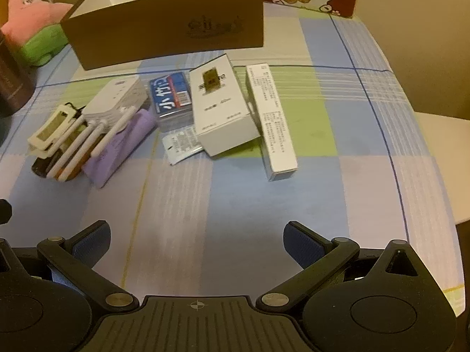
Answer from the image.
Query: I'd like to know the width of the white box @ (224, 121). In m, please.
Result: About 0.06 metres, judging by the image.
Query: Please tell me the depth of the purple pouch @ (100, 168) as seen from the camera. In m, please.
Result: It's 0.31 metres away.
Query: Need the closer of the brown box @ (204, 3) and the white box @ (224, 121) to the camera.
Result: That's the white box.
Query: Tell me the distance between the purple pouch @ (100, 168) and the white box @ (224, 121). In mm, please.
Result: About 163 millimetres.
